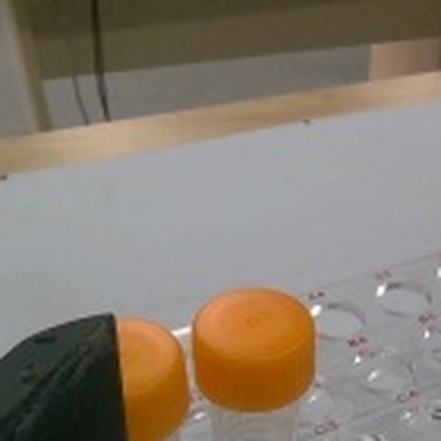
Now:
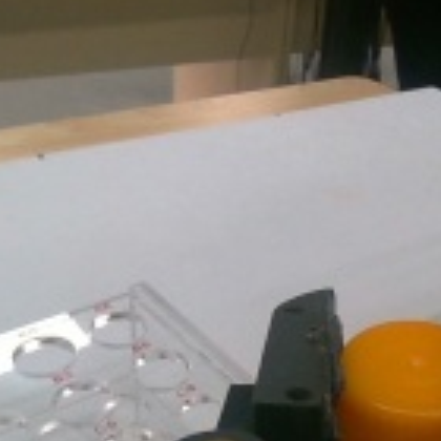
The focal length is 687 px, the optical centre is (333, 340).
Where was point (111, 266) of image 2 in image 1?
[387, 227]
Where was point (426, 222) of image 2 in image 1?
out of view
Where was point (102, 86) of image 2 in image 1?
[301, 66]
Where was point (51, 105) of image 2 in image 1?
[255, 85]
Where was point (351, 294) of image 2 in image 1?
out of view
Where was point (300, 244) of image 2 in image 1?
out of view
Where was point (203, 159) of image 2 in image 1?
out of view
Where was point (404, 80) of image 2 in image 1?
out of view
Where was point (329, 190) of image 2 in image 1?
out of view
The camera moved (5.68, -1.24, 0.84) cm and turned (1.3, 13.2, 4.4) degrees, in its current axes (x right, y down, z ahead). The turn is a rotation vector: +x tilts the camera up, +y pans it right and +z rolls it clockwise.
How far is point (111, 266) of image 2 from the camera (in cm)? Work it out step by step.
Same point in image 1: (387, 227)
Lens distortion: small
Corrected for the turn = (387, 227) rotated by (-1.3, -13.2, -4.4) degrees = (220, 244)
Shift in x = 220 − 111 = 109 px
Pixels from centre = 220 − 333 = -113 px
Depth = (focal length × move right − pixels from centre × move ahead) / shift = (687 × 5.68 − (-113) × 0.84) / 109 = (3902.16 − (-94.92)) / 109 = 3997.08 / 109 = 36.7 cm
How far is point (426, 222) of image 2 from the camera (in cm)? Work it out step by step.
Same point in image 1: out of view, so can't triangulate
Depth by eye ≈ 45.2 cm
